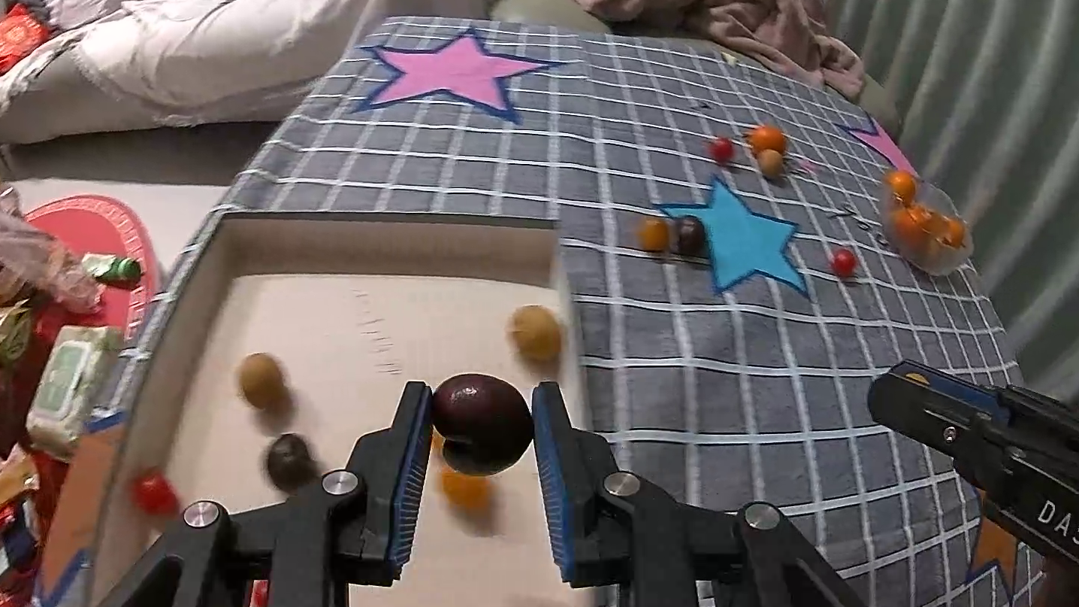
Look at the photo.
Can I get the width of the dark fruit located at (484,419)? 0.024m.
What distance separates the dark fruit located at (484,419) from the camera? 0.114m.
